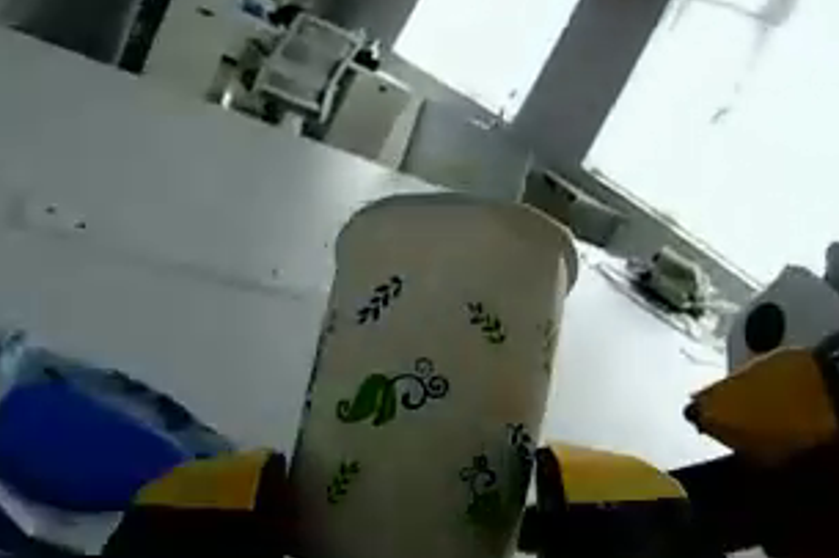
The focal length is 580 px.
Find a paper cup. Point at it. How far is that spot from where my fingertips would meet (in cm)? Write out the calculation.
Where the fingertips would meet: pixel (398, 421), depth ≈ 12.4 cm
Paper cup: pixel (438, 333), depth ≈ 10.6 cm
Forward = object depth - fingertip depth = 10.6 - 12.4 = -1.8 cm
Right of the fingertips ≈ 0.8 cm
Down from the fingertips ≈ -2.5 cm
Total distance = √(forward² + right² + down²) = √((-1.8)² + 0.8² + (-2.5)²) = 3.2 cm
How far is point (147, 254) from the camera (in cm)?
47.4
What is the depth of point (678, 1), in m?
2.702
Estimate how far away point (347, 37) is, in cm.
332.6
